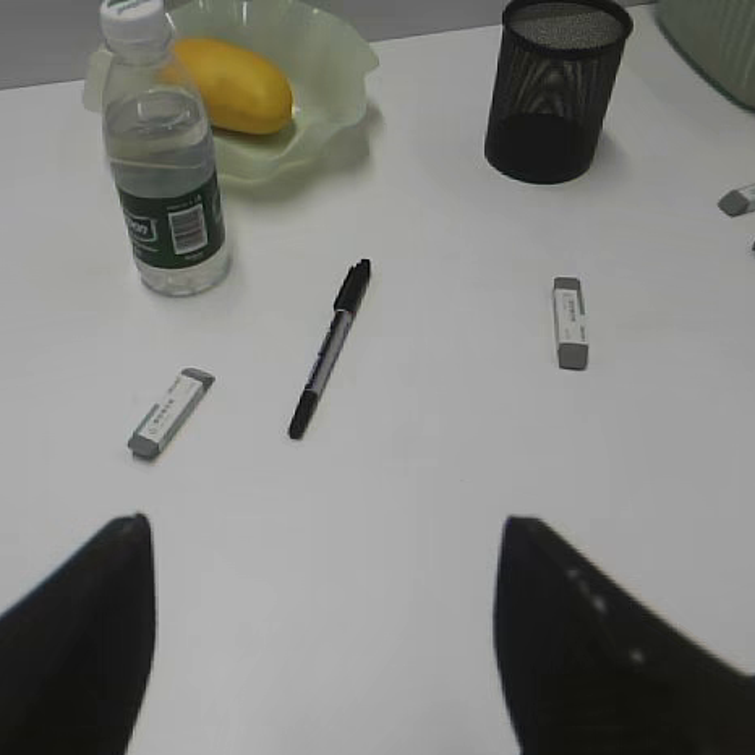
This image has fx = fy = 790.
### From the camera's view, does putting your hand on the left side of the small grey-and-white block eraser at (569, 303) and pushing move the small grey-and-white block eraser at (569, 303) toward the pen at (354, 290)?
no

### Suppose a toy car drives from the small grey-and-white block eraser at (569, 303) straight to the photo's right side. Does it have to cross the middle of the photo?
no

